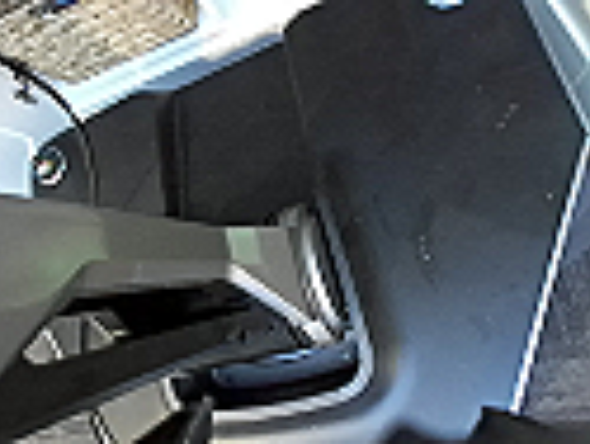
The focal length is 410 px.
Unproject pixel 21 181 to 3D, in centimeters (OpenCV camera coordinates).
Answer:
(-48.1, -7.1, 69.6)

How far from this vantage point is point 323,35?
47.5 cm

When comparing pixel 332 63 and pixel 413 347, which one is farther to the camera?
pixel 332 63

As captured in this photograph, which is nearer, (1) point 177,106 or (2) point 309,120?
(2) point 309,120

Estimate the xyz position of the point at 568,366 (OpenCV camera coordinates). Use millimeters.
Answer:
(388, 205, 602)

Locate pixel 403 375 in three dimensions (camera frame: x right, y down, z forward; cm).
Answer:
(9.7, 13.8, 37.5)

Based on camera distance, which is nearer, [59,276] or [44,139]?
[59,276]

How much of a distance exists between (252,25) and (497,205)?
55.2 cm

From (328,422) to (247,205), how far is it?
0.249 metres

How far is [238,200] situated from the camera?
497mm

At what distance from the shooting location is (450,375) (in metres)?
0.363

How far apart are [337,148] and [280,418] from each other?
0.908 ft

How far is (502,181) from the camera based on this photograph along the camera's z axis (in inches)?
14.99

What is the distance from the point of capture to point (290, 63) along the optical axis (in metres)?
0.485

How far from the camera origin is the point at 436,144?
0.407m

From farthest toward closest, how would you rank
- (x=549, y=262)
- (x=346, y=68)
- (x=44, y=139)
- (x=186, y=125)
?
1. (x=44, y=139)
2. (x=186, y=125)
3. (x=346, y=68)
4. (x=549, y=262)

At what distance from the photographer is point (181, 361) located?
205 mm

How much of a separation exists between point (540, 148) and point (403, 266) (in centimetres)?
15.8

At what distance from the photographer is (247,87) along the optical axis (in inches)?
21.52

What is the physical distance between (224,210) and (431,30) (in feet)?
0.979

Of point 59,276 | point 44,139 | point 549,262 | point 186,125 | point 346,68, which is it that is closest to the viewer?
point 59,276

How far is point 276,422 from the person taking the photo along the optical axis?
39.6 centimetres

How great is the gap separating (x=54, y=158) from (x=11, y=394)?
529 mm
